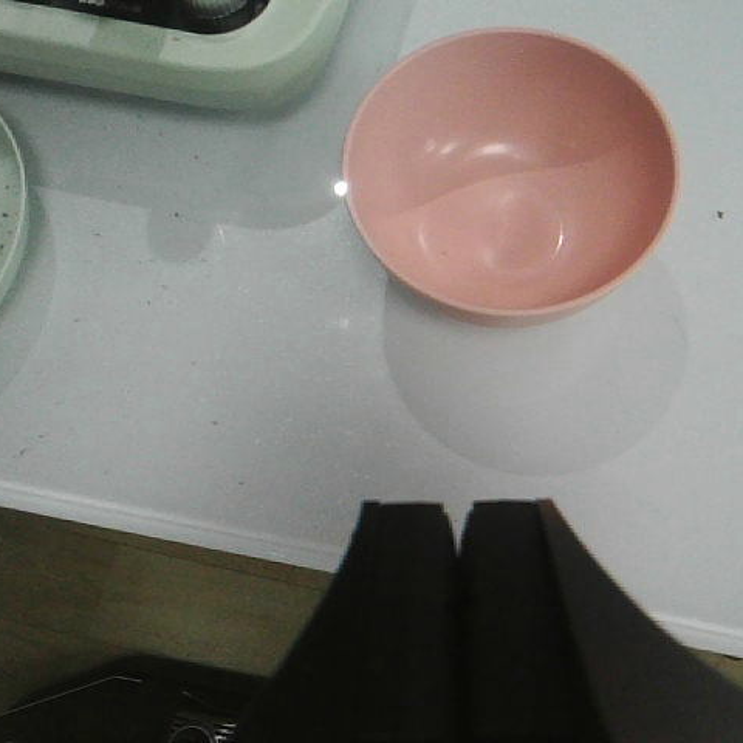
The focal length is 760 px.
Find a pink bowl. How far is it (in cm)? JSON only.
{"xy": [508, 166], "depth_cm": 34.6}
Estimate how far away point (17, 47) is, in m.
0.338
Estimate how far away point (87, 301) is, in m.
0.351
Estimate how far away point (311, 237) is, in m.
0.362
